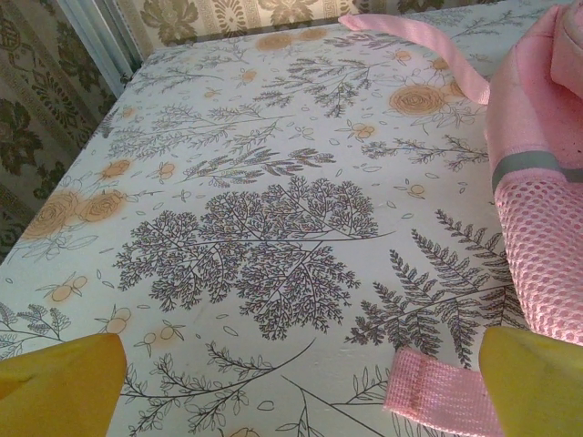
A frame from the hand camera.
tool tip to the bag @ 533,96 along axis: 0.11 metres
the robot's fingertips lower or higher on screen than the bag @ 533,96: lower
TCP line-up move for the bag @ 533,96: 0.11 metres right and 0.05 metres up
